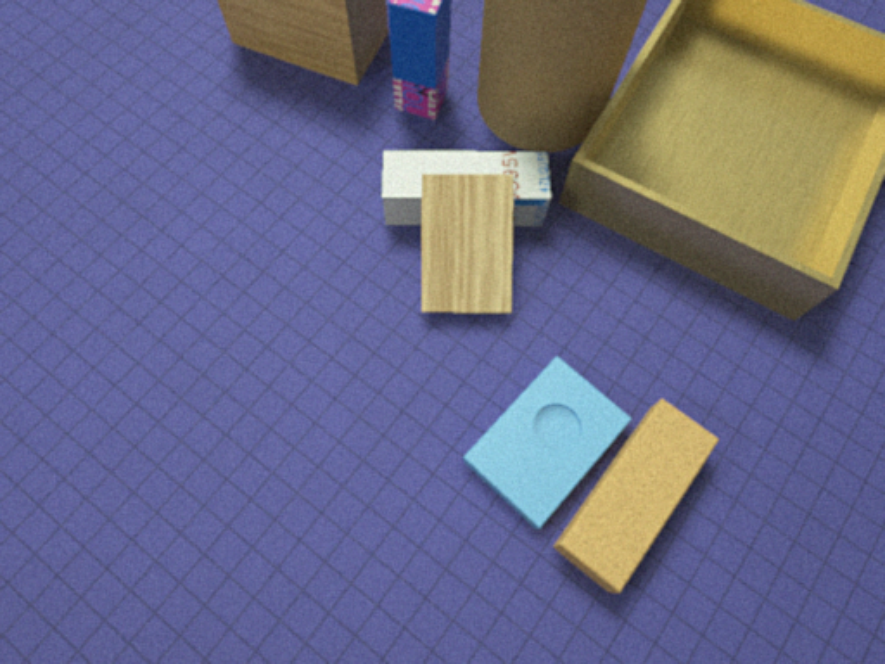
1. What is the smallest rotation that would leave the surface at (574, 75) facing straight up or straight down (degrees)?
Approx. 89 degrees
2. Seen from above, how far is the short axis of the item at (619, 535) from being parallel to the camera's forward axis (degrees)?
Approx. 51 degrees
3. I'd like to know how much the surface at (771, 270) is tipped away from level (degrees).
Approx. 90 degrees
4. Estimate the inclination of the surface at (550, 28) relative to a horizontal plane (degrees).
Approx. 90 degrees
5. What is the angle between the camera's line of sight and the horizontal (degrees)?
Approx. 68 degrees
